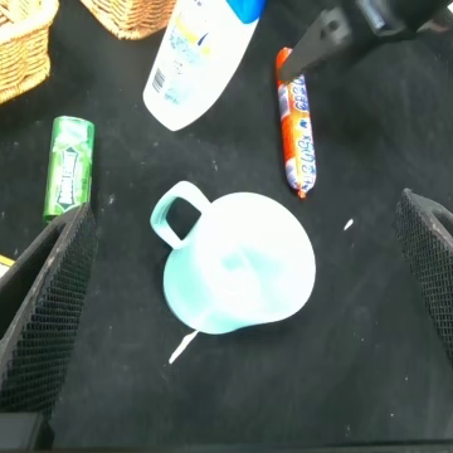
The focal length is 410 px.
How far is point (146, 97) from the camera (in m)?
0.354
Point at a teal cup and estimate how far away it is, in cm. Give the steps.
Position in the image: (240, 262)
Endpoints: (224, 196), (248, 325)
Span in the image = √((248 − 224)² + (325 − 196)²) = 131 px
Actual span ≈ 7.5 cm
Distance from the camera = focal length × actual span / span in the image = 410 × 7.5 / 131 = 23.5 cm
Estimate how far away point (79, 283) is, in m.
0.106
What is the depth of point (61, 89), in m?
0.332
